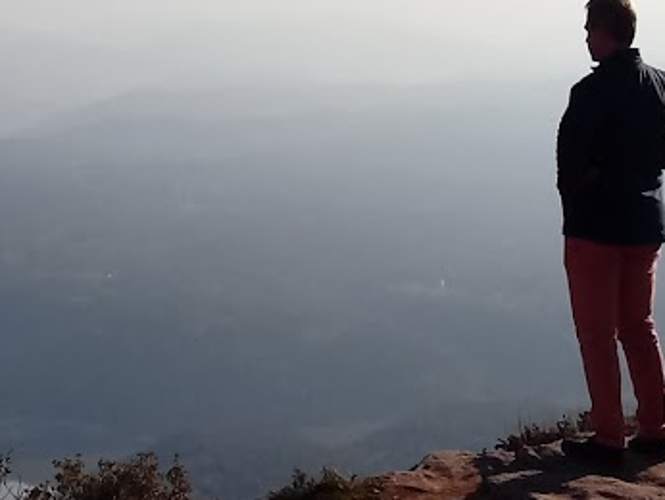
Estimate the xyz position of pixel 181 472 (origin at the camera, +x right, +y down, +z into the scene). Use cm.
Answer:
(-204, 301, 1756)

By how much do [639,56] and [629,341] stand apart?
6.54ft

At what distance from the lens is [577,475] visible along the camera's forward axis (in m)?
9.09

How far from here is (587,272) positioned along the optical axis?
855cm

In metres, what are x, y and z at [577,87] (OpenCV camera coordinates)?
(1.66, -1.10, 8.51)

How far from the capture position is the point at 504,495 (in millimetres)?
8944

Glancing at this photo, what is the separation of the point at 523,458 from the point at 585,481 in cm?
125

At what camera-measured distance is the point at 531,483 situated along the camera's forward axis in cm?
897

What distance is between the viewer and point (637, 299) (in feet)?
28.5

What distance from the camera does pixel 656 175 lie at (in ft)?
28.3

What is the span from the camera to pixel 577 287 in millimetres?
8592

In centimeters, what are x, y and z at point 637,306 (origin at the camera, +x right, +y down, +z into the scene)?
(210, 39, 871)

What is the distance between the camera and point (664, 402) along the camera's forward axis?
9376 millimetres

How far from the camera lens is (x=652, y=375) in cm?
905
